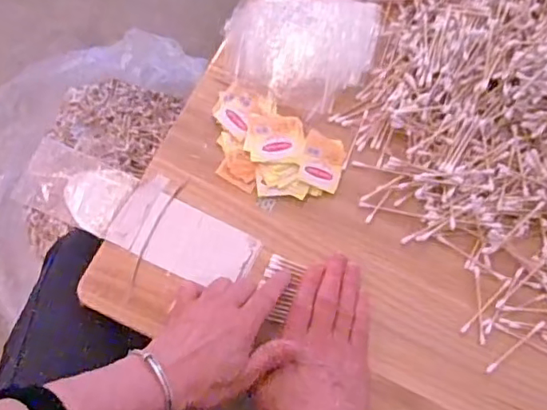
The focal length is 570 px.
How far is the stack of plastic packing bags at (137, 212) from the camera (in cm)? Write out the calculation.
Opposite edges: (30, 159), (254, 265)
Physical span ≈ 22.4 cm
Span in pixels = sqrt((254 - 30)^2 + (265 - 159)^2) = 248 px
Distance = focal length * physical span / span in pixels = 570 * 22.4 / 248 = 51.5 cm
